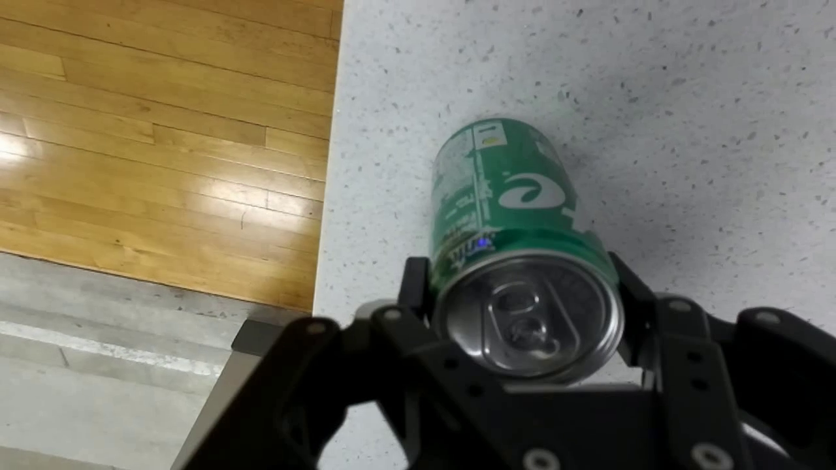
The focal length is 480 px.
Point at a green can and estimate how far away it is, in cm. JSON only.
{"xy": [524, 279], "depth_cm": 13.2}
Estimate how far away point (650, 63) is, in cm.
19.1
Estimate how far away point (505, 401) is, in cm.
8.2
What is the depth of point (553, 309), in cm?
13.5
